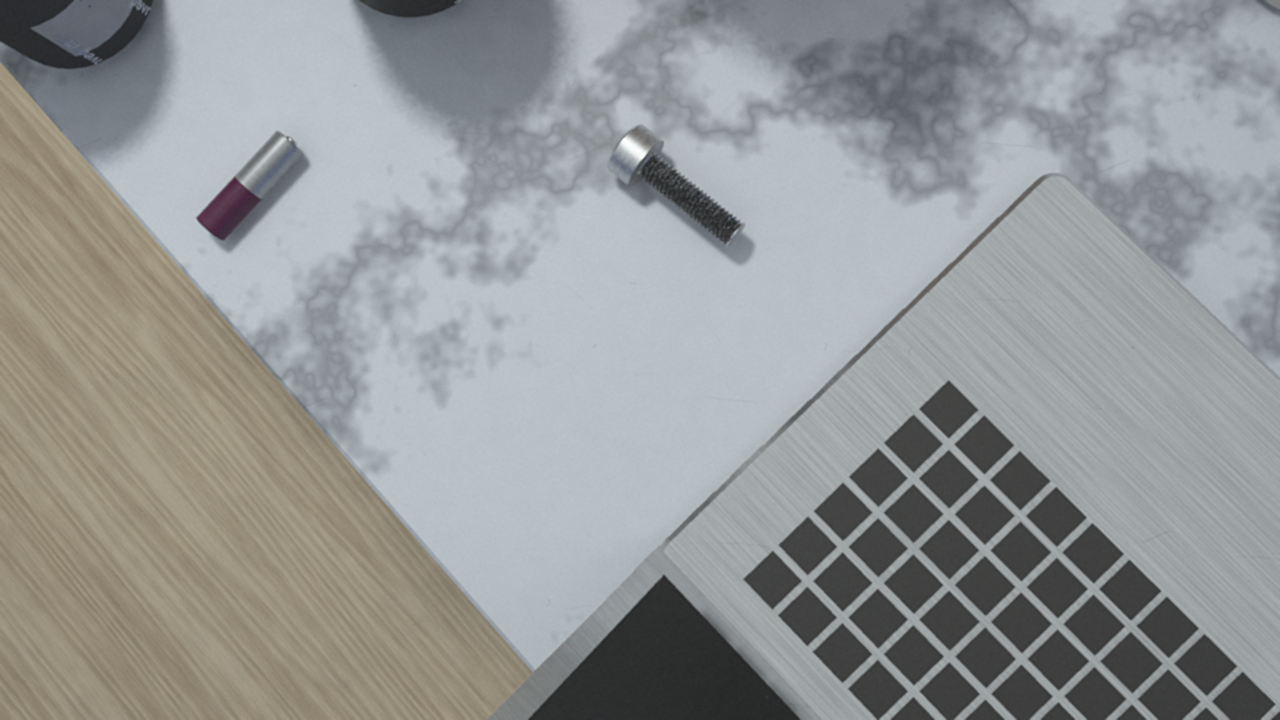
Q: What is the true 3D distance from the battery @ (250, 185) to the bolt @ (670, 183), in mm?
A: 173
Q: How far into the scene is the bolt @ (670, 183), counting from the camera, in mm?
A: 448
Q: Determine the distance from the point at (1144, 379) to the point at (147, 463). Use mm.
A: 1072
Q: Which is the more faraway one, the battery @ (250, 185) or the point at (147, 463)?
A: point at (147, 463)
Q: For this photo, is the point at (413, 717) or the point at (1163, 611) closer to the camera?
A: point at (1163, 611)
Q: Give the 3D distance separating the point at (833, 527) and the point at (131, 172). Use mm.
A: 330
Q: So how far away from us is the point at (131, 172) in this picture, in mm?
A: 482
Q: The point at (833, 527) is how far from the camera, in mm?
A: 434
